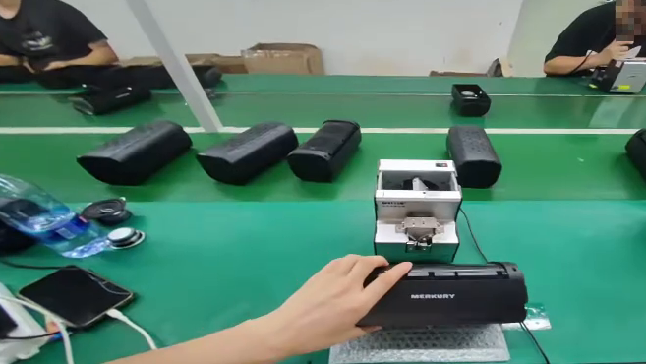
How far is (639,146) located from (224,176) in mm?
1006

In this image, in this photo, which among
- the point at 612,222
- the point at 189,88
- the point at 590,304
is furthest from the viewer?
the point at 189,88

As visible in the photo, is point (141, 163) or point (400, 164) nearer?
point (400, 164)

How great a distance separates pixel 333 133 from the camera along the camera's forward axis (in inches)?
29.60

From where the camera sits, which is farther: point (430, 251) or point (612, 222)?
point (612, 222)

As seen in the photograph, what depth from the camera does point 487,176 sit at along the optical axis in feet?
1.986

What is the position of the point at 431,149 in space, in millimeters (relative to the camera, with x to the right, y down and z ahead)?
(305, -124, 840)

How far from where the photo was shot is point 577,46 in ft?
4.559

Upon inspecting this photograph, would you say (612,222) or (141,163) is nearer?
(612,222)

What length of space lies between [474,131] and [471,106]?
0.392 m

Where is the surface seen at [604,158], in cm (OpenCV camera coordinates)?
(77.5, -9.9, 71.3)

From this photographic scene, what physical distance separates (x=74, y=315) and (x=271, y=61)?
3.058 meters

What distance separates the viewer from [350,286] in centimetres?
32.3

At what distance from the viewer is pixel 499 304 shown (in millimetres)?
302

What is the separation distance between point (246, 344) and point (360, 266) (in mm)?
144

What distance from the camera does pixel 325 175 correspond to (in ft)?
2.331

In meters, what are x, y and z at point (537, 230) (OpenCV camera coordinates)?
(0.399, 0.117, 0.493)

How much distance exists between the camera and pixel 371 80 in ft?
4.607

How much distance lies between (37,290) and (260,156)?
463 millimetres

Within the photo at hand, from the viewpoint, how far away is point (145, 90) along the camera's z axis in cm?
148.7

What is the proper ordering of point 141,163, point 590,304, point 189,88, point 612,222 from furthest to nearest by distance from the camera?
point 189,88
point 141,163
point 612,222
point 590,304

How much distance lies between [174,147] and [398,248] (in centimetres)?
70.0

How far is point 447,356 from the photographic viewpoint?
0.326 m
